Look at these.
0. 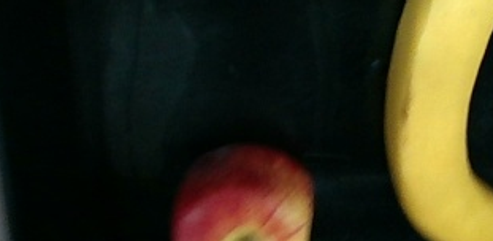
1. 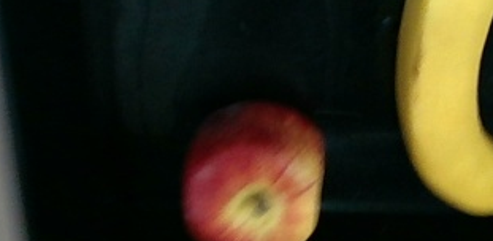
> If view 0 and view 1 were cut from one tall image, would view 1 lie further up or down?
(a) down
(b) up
a
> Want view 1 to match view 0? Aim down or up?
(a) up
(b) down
a
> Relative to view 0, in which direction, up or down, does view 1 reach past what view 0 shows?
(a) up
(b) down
b
